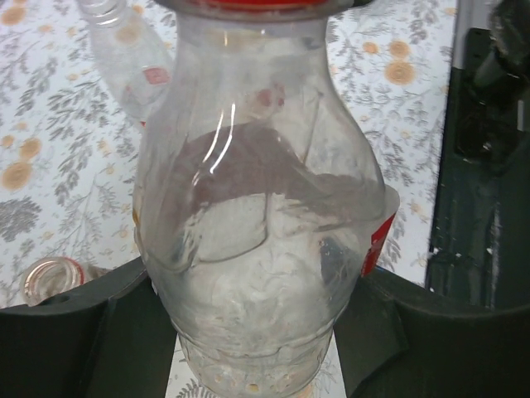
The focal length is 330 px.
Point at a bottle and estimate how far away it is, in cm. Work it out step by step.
Position in the image: (133, 60)
Endpoints: (98, 70), (158, 36)
Size in pixels = √((158 − 98)² + (70 − 36)²) = 69 px
Actual size ≈ 5.6 cm
Depth = focal length × actual size ÷ size in pixels = 330 × 5.6 ÷ 69 = 26.8 cm
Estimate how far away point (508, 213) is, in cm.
37.0
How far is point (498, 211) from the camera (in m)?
0.37
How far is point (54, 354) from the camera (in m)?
0.06
